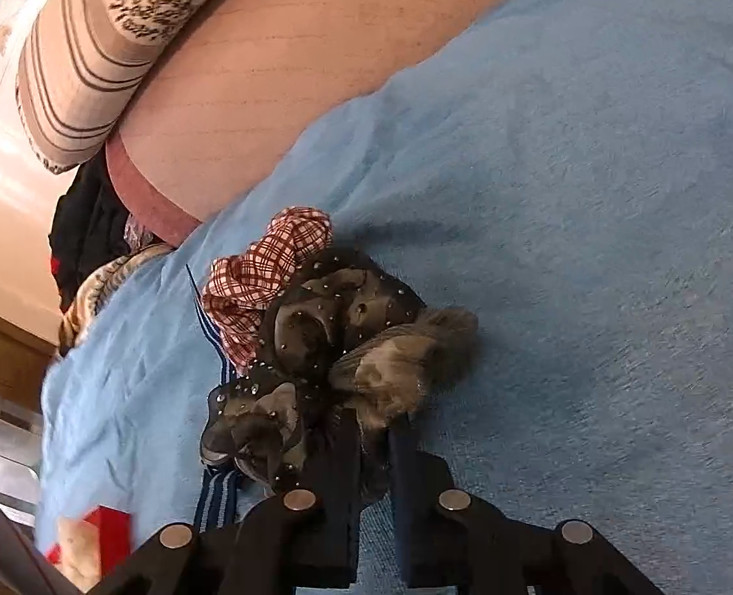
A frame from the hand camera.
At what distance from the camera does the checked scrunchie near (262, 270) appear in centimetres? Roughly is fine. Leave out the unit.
15
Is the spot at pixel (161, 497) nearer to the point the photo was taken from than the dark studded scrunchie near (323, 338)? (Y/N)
N
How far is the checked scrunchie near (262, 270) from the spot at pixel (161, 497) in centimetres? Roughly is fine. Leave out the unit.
21
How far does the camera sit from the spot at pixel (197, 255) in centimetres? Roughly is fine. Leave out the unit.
39
